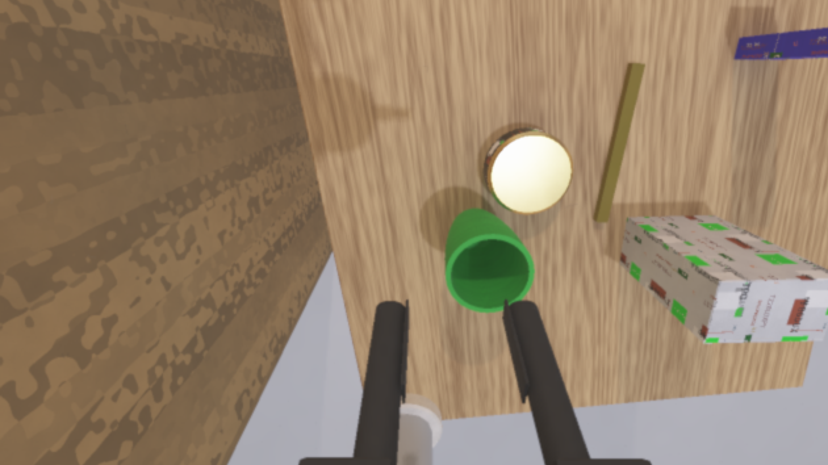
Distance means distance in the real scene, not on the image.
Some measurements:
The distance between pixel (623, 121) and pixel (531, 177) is 11 centimeters.
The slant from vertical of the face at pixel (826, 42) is 0°.
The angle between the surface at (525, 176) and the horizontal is 0°.
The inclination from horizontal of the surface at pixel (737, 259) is 90°.
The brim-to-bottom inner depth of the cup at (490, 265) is 10 centimeters.
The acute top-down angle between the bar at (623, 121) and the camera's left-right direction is 87°.
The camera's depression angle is 67°.
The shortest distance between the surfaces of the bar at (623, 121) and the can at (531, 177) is 5 centimeters.
